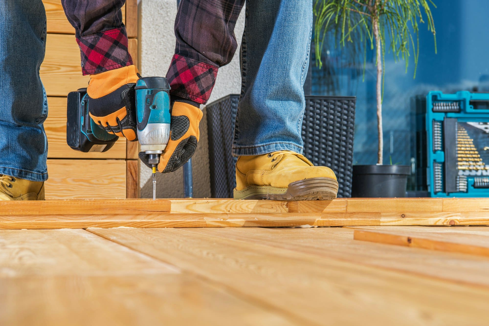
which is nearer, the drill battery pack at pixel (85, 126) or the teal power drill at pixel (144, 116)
the teal power drill
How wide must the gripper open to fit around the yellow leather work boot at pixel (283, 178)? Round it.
I'd say 11 cm.
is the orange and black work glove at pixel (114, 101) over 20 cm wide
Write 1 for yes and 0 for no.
0
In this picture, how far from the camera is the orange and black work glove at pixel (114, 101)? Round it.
The camera is 152 cm from the orange and black work glove at pixel (114, 101).
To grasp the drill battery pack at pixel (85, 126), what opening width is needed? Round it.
Around 8 cm, I'd say.
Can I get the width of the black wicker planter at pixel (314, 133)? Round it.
Something like 48 cm.
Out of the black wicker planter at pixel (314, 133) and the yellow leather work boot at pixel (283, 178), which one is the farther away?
It's the black wicker planter.
